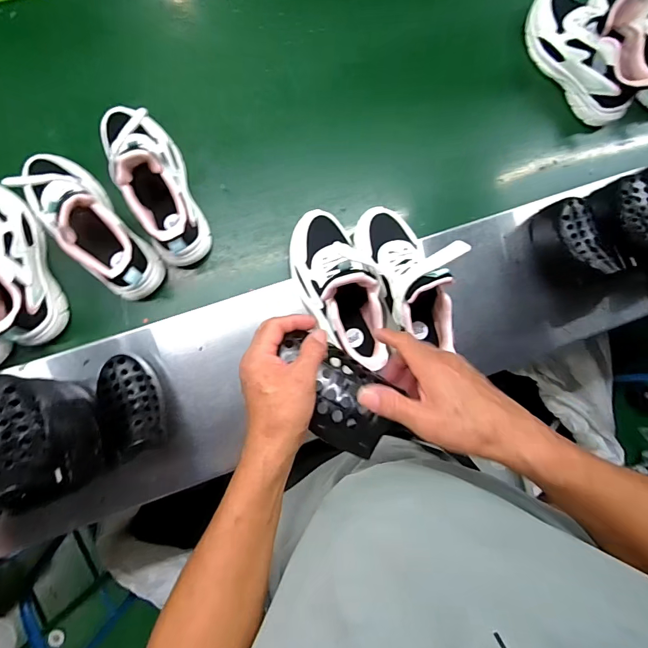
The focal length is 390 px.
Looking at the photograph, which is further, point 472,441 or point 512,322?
point 512,322

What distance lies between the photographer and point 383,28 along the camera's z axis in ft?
2.14

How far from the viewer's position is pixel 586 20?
61.4cm

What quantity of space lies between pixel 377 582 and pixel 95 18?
82.0 centimetres

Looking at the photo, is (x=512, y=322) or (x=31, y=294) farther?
(x=512, y=322)

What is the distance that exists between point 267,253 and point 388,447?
13.07 inches

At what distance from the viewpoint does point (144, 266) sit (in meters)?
0.55

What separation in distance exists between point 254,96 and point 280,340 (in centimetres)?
44.0

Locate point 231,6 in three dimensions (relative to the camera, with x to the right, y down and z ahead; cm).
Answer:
(-15.1, -51.4, 60.5)

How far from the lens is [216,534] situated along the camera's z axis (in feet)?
1.06

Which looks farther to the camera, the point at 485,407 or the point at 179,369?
the point at 179,369

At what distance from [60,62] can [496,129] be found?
726mm

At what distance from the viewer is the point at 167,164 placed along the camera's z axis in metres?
0.54

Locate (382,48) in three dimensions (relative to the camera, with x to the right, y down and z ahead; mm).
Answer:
(100, -473, 651)

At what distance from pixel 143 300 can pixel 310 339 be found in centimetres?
32.9

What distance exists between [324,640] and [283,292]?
16.14 inches

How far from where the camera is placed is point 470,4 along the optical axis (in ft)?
2.20

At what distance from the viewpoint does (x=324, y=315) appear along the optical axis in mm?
538

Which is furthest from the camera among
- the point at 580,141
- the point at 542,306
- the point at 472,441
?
the point at 580,141

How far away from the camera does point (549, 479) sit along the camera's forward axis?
0.32m

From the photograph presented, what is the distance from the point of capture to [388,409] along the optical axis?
13.44 inches

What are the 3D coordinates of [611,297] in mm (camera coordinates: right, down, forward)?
(473, -47, 665)

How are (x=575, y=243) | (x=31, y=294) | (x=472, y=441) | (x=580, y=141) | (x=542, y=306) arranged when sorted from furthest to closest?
(x=580, y=141) > (x=542, y=306) > (x=575, y=243) > (x=31, y=294) > (x=472, y=441)
